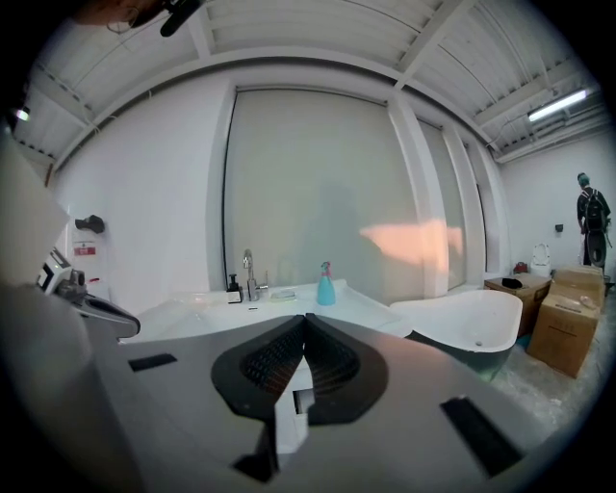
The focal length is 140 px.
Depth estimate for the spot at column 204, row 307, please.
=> 600 mm
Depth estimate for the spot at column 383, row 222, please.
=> 1065 mm
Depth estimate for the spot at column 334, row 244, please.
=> 981 mm
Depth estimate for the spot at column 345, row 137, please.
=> 1075 mm
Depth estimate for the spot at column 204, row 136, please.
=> 728 mm
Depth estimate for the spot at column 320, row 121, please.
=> 1051 mm
